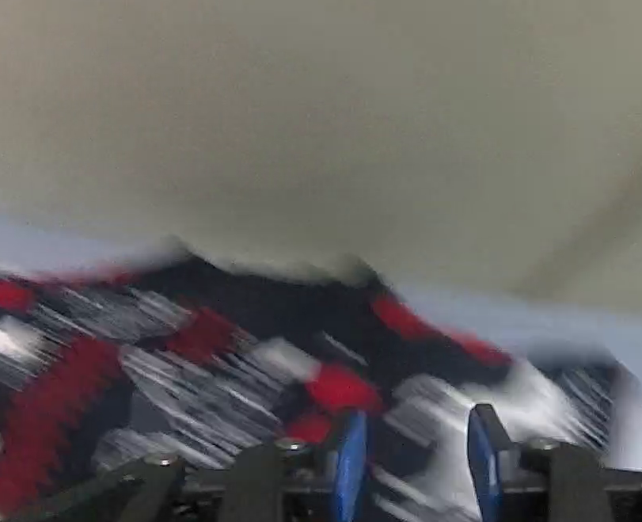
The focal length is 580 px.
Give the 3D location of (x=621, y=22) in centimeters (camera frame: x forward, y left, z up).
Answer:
(26.4, -14.8, 12.7)

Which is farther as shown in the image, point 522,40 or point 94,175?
point 94,175

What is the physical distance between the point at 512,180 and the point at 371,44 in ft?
0.373

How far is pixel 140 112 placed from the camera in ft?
1.407

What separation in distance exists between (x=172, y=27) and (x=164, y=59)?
2.4 centimetres

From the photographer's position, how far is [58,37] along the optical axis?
422mm

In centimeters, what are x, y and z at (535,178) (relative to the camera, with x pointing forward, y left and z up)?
(32.5, -12.0, 4.8)

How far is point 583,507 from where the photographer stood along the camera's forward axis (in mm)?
74

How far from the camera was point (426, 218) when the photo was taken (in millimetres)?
368

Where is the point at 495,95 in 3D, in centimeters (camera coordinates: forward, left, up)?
(31.3, -9.4, 9.3)

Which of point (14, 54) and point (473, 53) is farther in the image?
point (14, 54)

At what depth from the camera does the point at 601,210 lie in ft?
1.030

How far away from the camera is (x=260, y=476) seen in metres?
0.092

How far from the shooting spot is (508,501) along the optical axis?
0.301 feet

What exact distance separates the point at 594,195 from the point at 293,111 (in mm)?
192

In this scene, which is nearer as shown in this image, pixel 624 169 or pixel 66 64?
pixel 624 169

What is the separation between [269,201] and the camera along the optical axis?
416 millimetres

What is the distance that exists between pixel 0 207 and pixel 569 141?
0.510m

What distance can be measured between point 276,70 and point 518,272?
19.8 cm

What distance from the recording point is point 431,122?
0.339 m

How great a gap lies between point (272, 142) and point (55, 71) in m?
0.207
